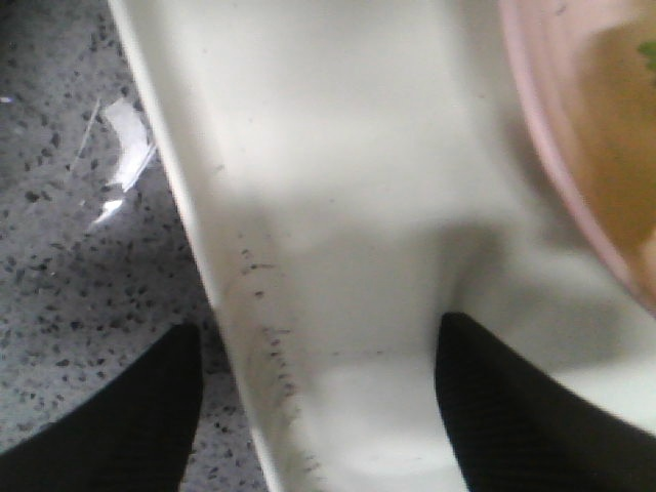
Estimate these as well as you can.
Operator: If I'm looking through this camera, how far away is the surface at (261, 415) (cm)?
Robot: Roughly 13.0 centimetres from the viewpoint.
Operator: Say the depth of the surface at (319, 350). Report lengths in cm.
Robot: Estimated at 13.3 centimetres.
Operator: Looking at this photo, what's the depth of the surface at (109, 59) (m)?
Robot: Its depth is about 0.117 metres.
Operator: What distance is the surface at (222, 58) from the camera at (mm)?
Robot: It's 117 millimetres away.
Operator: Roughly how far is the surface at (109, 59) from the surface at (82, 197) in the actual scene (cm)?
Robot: They're about 3.4 centimetres apart.
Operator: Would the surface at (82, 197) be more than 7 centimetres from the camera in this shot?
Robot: yes
